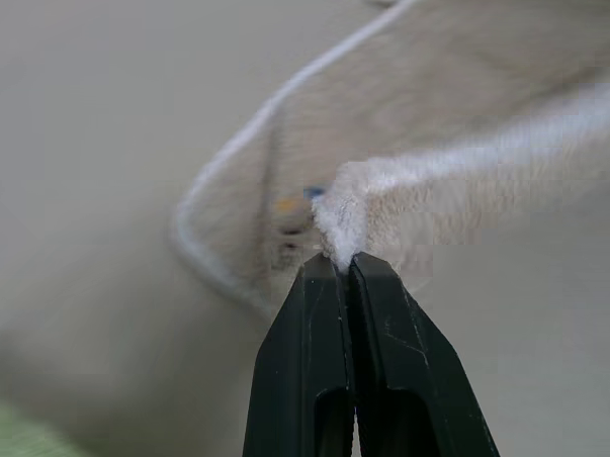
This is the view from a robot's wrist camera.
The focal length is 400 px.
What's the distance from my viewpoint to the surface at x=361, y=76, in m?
0.236

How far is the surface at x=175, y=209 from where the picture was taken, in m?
0.201

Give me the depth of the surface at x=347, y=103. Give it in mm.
225

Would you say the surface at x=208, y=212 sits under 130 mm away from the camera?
no

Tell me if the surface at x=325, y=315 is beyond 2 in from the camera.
yes

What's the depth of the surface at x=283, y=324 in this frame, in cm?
6.8

